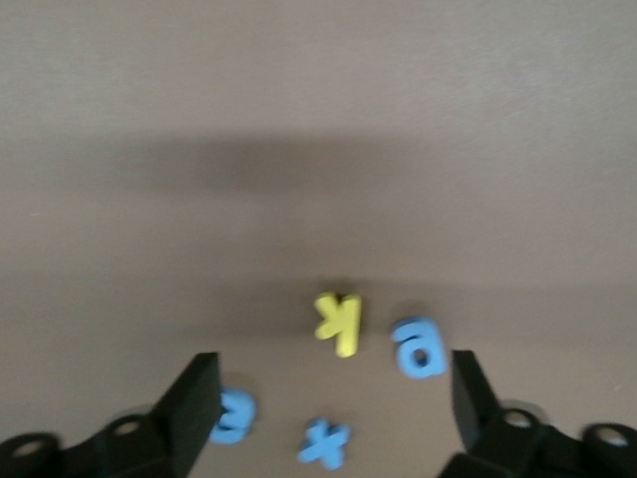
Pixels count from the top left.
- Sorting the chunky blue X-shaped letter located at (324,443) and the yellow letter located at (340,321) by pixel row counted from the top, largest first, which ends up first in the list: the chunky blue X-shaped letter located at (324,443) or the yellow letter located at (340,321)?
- The chunky blue X-shaped letter.
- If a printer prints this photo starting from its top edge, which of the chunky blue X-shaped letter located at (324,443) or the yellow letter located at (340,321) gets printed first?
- The yellow letter.
